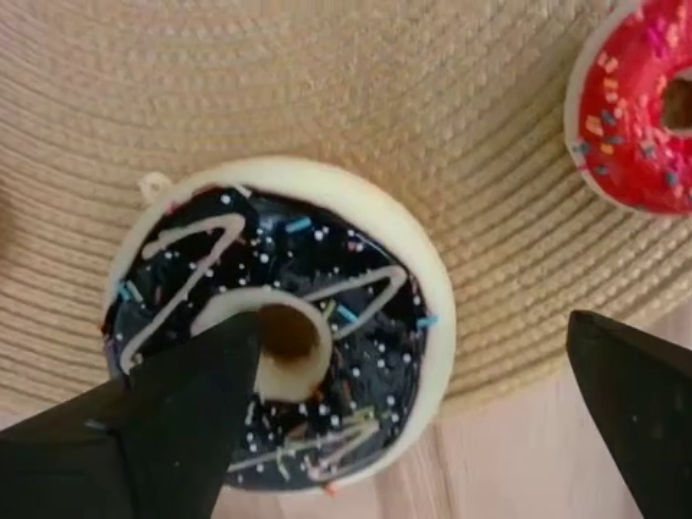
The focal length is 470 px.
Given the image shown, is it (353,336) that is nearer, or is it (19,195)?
(353,336)

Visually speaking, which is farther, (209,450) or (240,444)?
(240,444)

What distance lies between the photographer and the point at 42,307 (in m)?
0.135

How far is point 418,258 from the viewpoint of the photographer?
3.84 inches

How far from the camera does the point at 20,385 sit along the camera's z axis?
0.143m

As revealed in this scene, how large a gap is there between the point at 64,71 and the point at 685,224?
15.8 centimetres

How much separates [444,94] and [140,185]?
79 millimetres

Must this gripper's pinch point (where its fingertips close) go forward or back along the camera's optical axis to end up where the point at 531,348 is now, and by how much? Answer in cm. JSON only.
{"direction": "forward", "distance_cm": 2.0}

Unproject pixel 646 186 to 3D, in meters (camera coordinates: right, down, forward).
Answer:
(0.063, -0.015, 0.094)

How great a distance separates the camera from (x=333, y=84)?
11.1 centimetres

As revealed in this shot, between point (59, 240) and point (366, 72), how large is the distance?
0.298ft

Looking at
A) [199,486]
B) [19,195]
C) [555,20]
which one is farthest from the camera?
[19,195]

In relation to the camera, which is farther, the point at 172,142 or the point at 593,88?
the point at 172,142

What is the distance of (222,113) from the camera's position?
0.115 metres

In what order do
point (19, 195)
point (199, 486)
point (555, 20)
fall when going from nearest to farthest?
1. point (199, 486)
2. point (555, 20)
3. point (19, 195)

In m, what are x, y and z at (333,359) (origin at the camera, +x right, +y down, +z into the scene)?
(-0.002, 0.022, 0.102)

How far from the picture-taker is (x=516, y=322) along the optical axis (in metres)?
0.126

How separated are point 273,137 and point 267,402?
63 mm

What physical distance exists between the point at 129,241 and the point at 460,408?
0.100 metres

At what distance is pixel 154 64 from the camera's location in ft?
0.370

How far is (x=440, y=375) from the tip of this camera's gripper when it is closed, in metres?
0.009

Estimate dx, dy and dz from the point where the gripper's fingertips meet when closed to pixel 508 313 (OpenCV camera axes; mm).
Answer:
(26, -3, 18)

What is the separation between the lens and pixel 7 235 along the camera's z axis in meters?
0.128

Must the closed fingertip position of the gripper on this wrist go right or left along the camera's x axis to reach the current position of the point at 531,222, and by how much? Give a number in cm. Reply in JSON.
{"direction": "right", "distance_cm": 2.9}

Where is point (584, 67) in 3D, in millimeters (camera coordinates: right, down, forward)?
(49, -40, 93)

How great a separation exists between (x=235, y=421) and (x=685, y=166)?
105 millimetres

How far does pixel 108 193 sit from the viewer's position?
123mm
